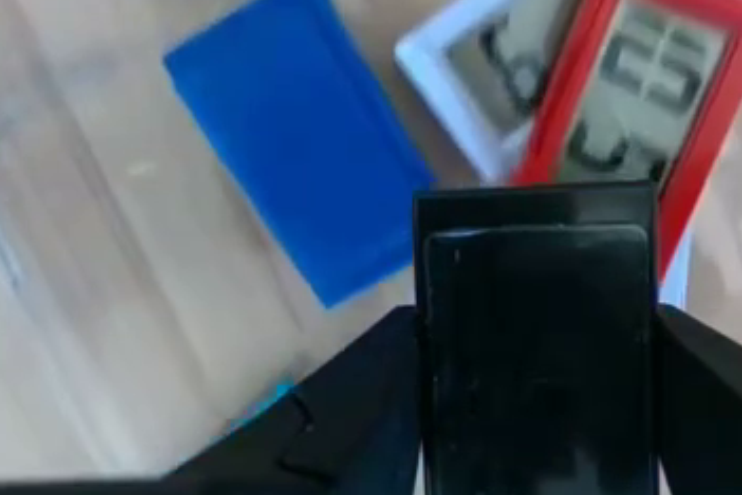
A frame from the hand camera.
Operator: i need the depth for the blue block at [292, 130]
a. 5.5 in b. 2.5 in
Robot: a
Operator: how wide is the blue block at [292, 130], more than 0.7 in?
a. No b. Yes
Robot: b
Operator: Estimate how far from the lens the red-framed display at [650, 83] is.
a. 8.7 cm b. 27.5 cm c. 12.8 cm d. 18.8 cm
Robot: c
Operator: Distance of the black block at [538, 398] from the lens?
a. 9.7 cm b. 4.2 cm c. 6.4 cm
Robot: a
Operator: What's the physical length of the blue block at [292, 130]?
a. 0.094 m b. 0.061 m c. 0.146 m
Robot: b
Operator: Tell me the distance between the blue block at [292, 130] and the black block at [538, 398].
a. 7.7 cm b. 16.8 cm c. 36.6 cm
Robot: a
